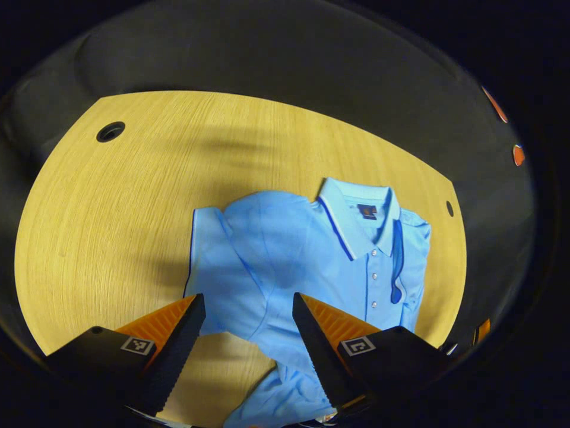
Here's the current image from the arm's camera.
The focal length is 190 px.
Question: Now determine: the wooden table at <106, 226> or the spot at <207, 149>, which is farther from the camera?
Answer: the spot at <207, 149>

Question: The spot at <179, 147> nearer to the lens than the spot at <279, 354>?
Answer: no

Question: 0.17 m — is the light blue polo shirt at <285, 249> closer than that to the camera?
Answer: no

Question: distance from camera to the spot at <117, 139>?
Answer: 0.182 m

Question: Is the spot at <181, 170> out past 0.1 m from the camera?
Answer: yes

